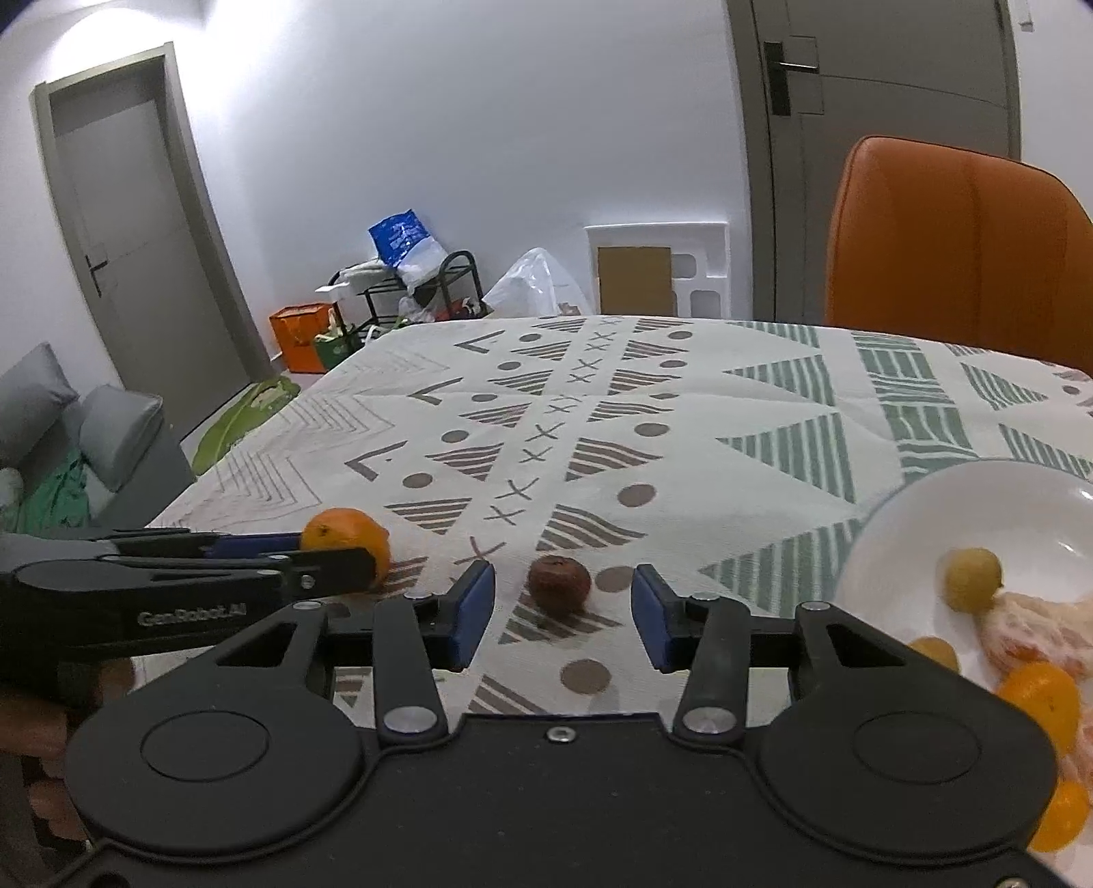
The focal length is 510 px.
- If the image were spun a whole turn in its own plane, would the small dark brown fruit at x=559, y=585 lie to the left or right of the yellow-green fruit at x=971, y=579?
(A) right (B) left
- B
- Suppose the image is mirrored across its horizontal midline. Is the white plate at x=888, y=539 then left or right of centre?
(A) right (B) left
- A
- If a sheet slid horizontally across the camera's lens and covered the small dark brown fruit at x=559, y=585 before the yellow-green fruit at x=971, y=579, which side did it come in from, right or left?
(A) left (B) right
- A
- Cropping away the half of the image with the part of the white plate at x=888, y=539, which half would be kept, left or right?
(A) right (B) left
- B
